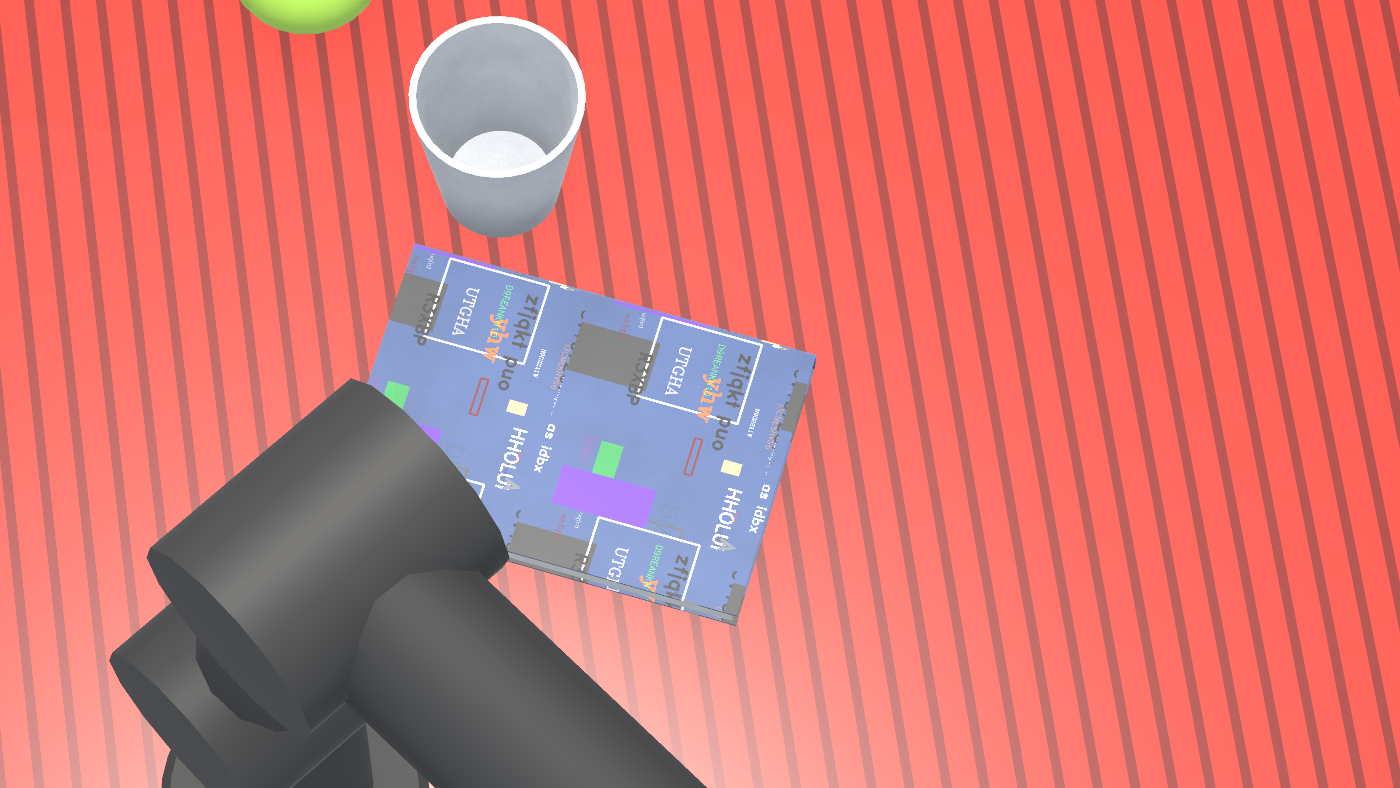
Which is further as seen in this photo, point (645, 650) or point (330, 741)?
point (645, 650)

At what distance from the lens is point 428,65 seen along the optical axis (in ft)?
7.224

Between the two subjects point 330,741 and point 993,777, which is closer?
point 330,741

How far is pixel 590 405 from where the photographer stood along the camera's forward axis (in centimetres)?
222.5

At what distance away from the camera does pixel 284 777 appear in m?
1.962

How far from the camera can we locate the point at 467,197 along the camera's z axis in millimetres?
2216

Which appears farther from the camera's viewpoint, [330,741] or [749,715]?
[749,715]

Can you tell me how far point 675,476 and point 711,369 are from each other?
50mm

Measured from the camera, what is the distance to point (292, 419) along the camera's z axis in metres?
2.234

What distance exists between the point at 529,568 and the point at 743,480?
0.312 feet

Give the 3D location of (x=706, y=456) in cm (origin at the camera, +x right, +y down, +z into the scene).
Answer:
(0.3, 2.6, 221.8)

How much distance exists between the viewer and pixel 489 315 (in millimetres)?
2239

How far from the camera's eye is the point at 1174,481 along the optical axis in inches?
87.88

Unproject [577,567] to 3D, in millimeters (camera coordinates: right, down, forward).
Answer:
(-50, 71, 2199)

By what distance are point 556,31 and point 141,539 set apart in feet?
0.940

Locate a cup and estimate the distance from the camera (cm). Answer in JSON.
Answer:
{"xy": [498, 121], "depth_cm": 227.2}

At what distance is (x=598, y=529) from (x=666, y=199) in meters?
0.156

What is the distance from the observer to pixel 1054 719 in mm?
2194
